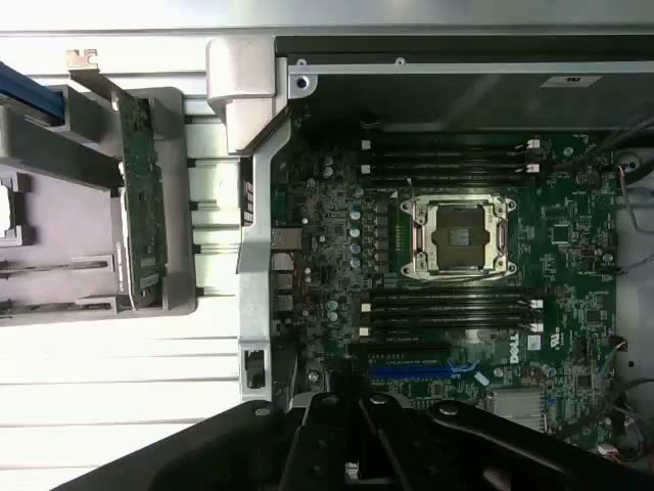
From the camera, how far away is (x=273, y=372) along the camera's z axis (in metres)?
0.211

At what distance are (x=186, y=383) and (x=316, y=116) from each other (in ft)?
0.869

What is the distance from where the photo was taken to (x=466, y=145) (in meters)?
0.352

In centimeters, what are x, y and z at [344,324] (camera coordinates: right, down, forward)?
(1.7, 6.6, 35.7)

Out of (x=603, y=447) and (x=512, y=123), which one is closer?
(x=512, y=123)

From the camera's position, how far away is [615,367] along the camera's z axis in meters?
0.365

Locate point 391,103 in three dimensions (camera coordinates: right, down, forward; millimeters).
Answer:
(44, -98, 268)

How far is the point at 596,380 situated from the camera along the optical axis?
36.2 cm

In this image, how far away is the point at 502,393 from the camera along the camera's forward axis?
1.165 ft

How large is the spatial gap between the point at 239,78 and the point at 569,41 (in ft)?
0.560

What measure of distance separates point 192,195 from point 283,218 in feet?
0.298

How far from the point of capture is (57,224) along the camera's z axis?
359mm

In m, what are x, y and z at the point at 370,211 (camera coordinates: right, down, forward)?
(0.039, -0.034, 0.354)

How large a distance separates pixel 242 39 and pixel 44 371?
35.6 centimetres

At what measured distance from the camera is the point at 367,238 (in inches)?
13.96

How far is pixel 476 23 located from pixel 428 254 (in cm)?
21.6

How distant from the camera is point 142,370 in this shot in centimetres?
37.2

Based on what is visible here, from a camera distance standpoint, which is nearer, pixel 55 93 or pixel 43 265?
pixel 55 93

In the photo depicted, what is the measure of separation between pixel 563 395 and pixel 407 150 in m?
0.262

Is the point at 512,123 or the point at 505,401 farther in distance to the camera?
the point at 505,401

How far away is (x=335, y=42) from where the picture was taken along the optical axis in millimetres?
202
